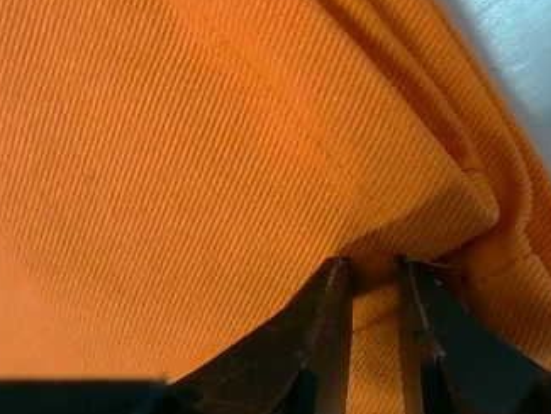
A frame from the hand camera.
From the viewpoint of this photo, the surface at (489,219) is 0.13 metres away.
From the viewpoint of this photo, the surface at (372,146) is 0.13 metres away.
From the viewpoint of this photo, the surface at (526,267) is 0.13 metres away.
From the viewpoint of this photo, the surface at (116,162) is 0.16 metres away.
From the viewpoint of this photo, the surface at (545,214) is 0.13 metres away.
From the viewpoint of this photo, the surface at (21,314) is 0.20 metres away.
The actual distance between the surface at (489,219) and the surface at (400,328) is close to 0.03 metres.
